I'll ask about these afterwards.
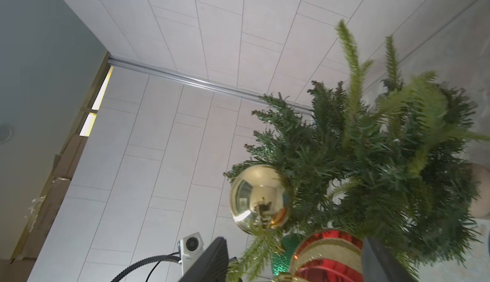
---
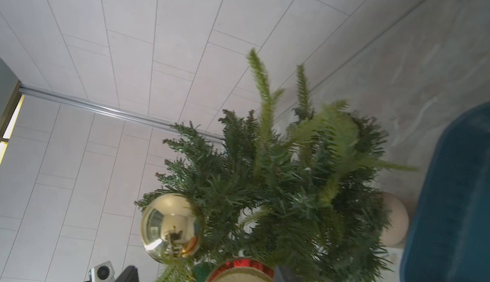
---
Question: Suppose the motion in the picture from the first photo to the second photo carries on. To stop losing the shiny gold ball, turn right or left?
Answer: left

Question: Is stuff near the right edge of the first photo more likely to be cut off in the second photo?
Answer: no

